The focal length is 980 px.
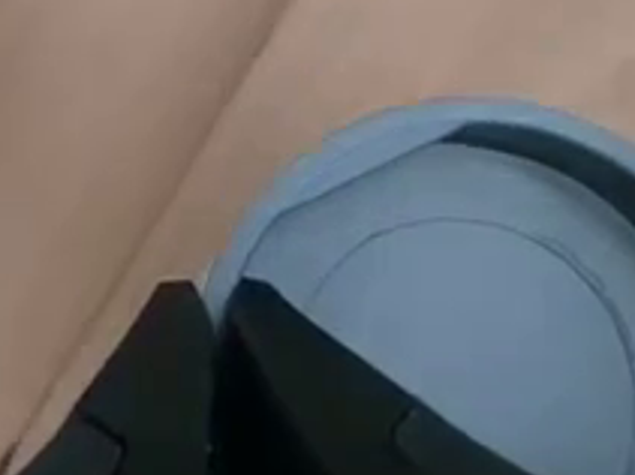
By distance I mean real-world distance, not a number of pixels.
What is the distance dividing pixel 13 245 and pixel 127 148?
36mm

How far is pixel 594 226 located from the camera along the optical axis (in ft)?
0.388

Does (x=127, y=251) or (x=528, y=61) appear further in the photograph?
(x=127, y=251)

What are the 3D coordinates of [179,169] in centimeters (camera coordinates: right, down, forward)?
(-3.2, -1.6, 22.5)

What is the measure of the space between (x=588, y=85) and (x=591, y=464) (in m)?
0.088

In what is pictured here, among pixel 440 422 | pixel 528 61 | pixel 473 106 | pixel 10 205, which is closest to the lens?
pixel 440 422

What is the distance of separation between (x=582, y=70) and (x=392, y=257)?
88mm

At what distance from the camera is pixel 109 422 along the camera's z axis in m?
0.070

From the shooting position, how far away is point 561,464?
0.122 m

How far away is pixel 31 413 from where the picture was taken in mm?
228

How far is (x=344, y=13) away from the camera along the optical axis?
0.184 meters

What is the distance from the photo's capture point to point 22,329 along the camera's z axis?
0.741 ft

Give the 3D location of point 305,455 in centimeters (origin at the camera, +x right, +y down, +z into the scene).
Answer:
(-0.1, 1.5, 7.2)

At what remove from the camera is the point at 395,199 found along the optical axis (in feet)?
0.380

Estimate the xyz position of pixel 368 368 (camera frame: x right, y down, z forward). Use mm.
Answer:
(4, 11, 84)

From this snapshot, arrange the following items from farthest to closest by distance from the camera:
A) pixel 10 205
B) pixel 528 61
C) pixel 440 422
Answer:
pixel 10 205, pixel 528 61, pixel 440 422

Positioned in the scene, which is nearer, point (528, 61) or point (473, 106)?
point (473, 106)

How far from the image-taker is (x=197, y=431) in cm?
7.0

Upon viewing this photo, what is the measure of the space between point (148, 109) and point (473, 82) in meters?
0.077

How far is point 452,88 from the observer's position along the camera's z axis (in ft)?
0.614

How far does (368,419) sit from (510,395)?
5.1cm
